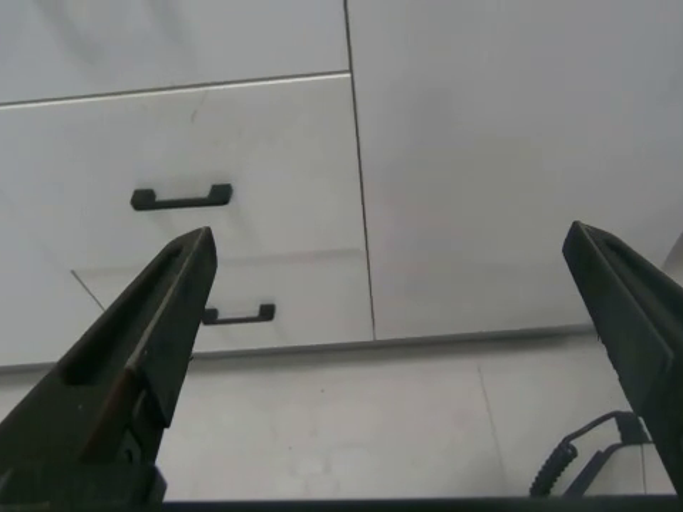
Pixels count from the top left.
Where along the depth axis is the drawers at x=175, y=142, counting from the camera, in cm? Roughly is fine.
approx. 44 cm
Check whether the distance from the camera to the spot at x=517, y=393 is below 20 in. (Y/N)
N
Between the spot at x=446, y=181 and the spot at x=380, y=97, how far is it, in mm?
approx. 121 mm
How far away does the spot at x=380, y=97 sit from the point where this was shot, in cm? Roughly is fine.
approx. 41 cm
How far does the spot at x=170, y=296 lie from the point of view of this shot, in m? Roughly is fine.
approx. 0.10 m
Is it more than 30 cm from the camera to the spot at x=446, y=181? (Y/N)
Y
